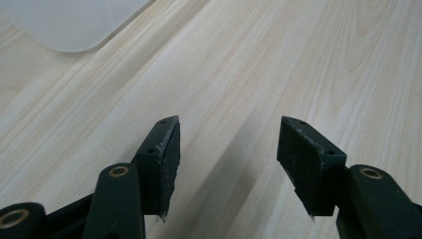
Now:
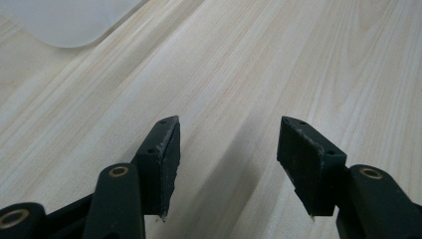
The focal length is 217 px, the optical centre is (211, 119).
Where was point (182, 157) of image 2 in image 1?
[182, 160]
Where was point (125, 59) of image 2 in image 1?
[126, 63]
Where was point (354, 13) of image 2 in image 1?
[352, 18]
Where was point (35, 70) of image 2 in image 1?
[37, 74]
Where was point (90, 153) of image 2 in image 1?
[91, 156]
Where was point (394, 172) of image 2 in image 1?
[392, 174]
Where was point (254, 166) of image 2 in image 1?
[253, 170]
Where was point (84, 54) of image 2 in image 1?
[85, 58]
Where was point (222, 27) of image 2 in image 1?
[222, 32]
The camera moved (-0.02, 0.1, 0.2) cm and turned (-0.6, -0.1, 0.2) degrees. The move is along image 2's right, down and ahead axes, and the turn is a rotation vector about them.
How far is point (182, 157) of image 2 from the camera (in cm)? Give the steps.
In image 1: (182, 160)
Lens distortion: small
Corrected for the turn = (182, 160) rotated by (0.6, 0.1, -0.2) degrees = (183, 158)
Disparity in x = 183 - 182 = 1 px, too small to triangulate
Depth ~ 11.9 cm
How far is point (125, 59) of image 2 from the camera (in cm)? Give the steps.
In image 1: (126, 63)
Lens distortion: small
Corrected for the turn = (126, 63) rotated by (0.6, 0.1, -0.2) degrees = (126, 61)
Disparity in y = 61 - 59 = 2 px, too small to triangulate
Depth ~ 13.6 cm
